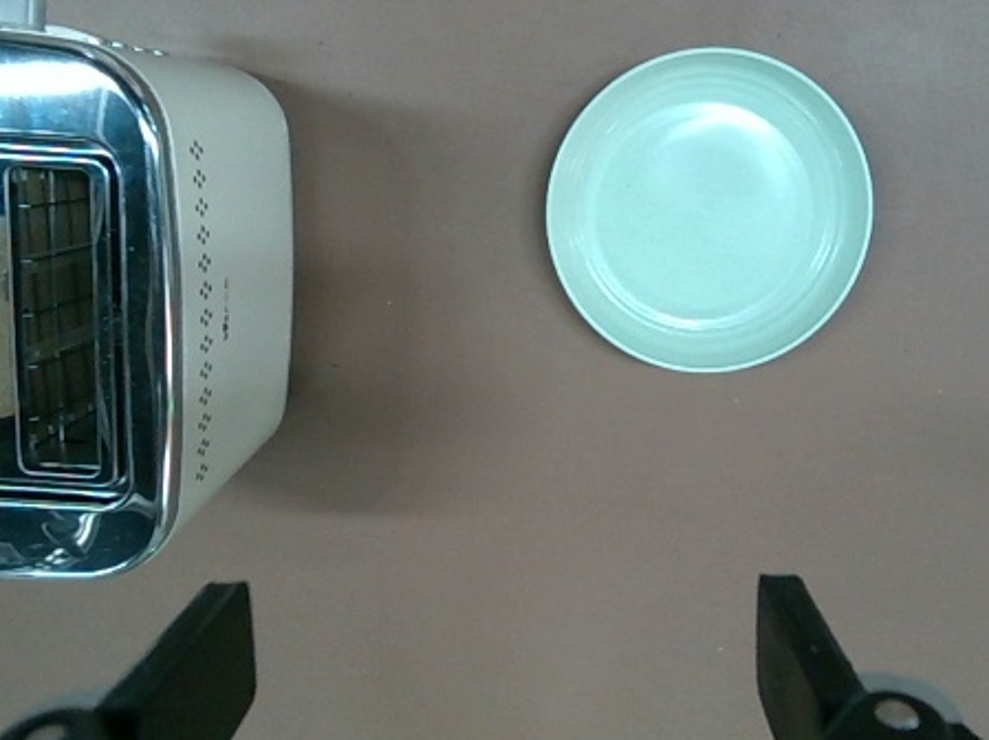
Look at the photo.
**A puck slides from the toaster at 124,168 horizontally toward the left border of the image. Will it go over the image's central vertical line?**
No.

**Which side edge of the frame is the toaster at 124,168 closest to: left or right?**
Left.

